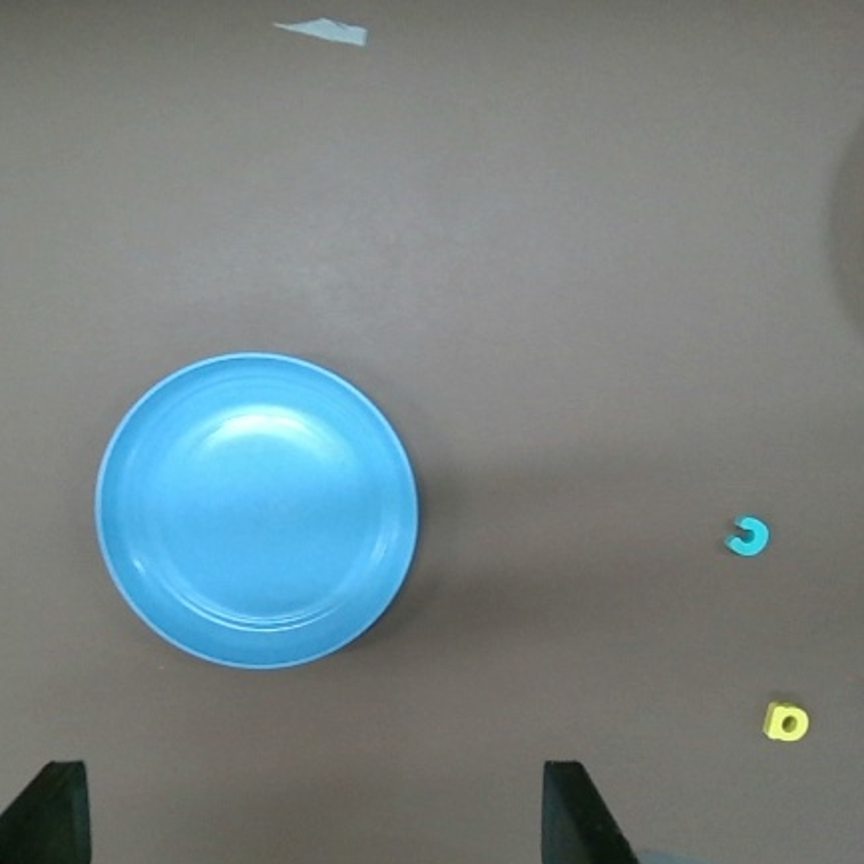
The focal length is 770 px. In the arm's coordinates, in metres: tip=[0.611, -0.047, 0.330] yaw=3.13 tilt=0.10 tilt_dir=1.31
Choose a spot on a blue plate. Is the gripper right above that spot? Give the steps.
Blue plate: at (255, 496)
Spot straight below the gripper: (363, 489)
Offset right in the image ≈ -0.068 m
Offset up in the image ≈ -0.004 m
Image right, in the arm's axes = (cos(yaw), sin(yaw)) = (cos(3.13), sin(3.13)) = (-1.000, 0.012)
Image up, in the arm's axes = (-sin(yaw), cos(yaw)) = (-0.012, -1.000)
Move = offset right × image right + offset up × image up = -0.068 × (-1.000, 0.012) + (-0.004) × (-0.012, -1.000) = (0.068, 0.003) m
New position = tip + move = (0.611, -0.047) + (0.068, 0.003) = (0.679, -0.044) m
Length of the move = √(0.068² + 0.003²) = 0.068 m
Lined up (within 0.02 m)? 0.068 ≥ 0.02, so no
